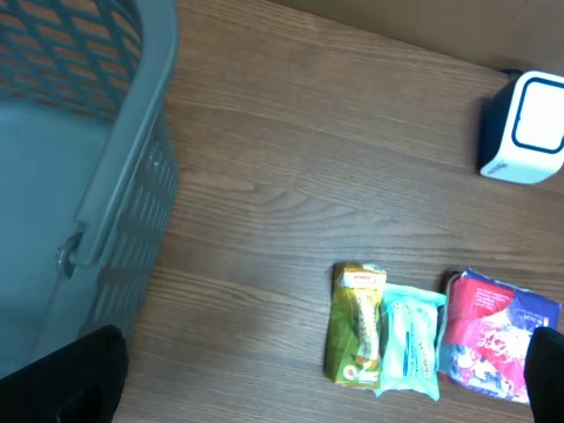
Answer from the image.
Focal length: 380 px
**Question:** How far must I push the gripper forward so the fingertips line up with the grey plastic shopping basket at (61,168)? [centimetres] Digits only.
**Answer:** 33.1

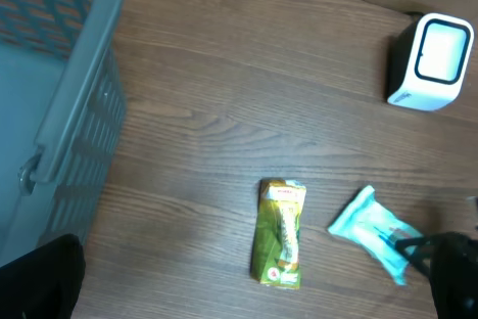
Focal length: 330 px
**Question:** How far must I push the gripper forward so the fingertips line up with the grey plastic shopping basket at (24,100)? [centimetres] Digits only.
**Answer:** 32.9

